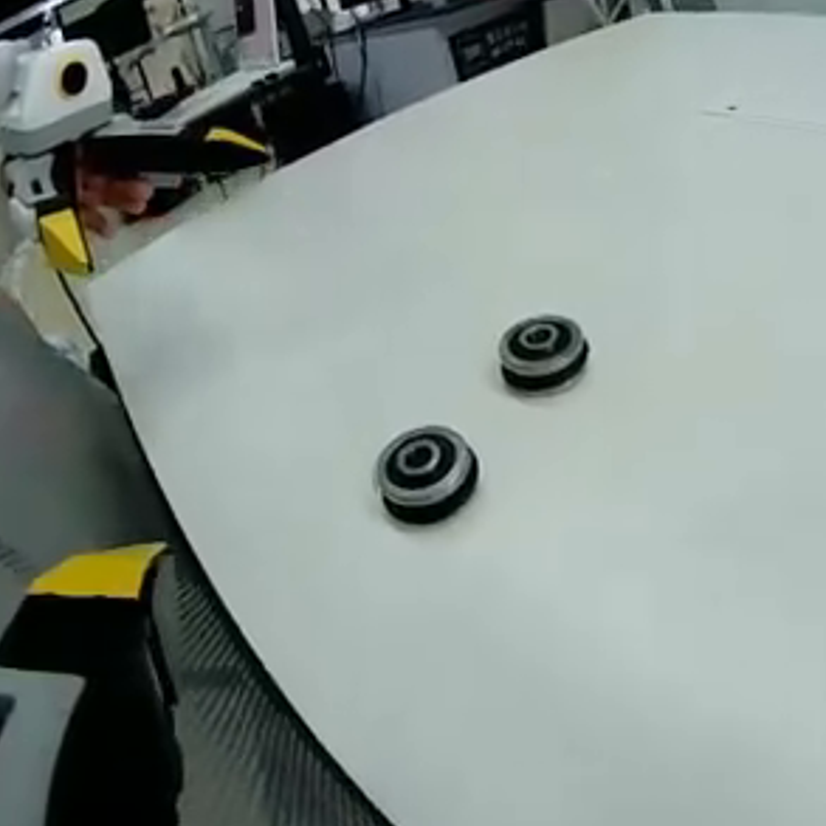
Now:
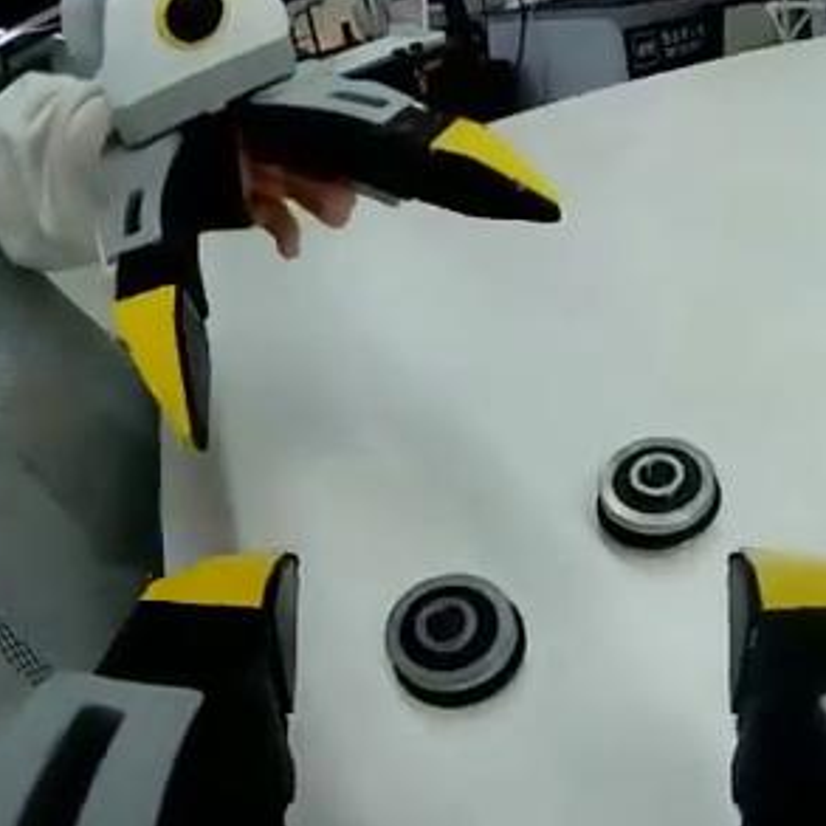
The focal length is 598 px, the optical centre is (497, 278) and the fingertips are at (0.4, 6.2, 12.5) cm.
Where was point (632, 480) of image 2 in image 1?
[522, 342]
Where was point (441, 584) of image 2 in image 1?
[410, 435]
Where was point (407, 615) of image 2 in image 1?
[390, 459]
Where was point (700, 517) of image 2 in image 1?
[574, 359]
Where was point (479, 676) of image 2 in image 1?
[448, 485]
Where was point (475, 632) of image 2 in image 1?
[440, 458]
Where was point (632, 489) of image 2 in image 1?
[523, 347]
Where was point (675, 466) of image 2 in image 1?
[551, 330]
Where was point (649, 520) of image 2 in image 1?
[538, 365]
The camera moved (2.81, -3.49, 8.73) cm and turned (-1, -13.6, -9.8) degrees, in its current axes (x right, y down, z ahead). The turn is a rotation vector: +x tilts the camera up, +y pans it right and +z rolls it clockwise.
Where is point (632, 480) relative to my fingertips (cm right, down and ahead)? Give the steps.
Match in image 1: (522, 342)
Lens distortion: too large to triangulate
Depth by eye ≈ 19.1 cm
Right of the camera ≈ 4.6 cm
Down from the camera ≈ 6.9 cm
Offset = (right, down, depth) − fingertips = (4.6, 6.9, 19.1) − (0.4, 6.2, 12.5) = (4.2, 0.7, 6.6) cm
Between the fingers? no
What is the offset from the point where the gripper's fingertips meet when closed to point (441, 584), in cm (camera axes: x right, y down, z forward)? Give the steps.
Match in image 1: (410, 435)
Lens distortion: too large to triangulate
Depth by eye ≈ 17.1 cm
Right of the camera ≈ -1.8 cm
Down from the camera ≈ 9.7 cm
Offset = (right, down, depth) − fingertips = (-1.8, 9.7, 17.1) − (0.4, 6.2, 12.5) = (-2.2, 3.5, 4.6) cm
Between the fingers? no
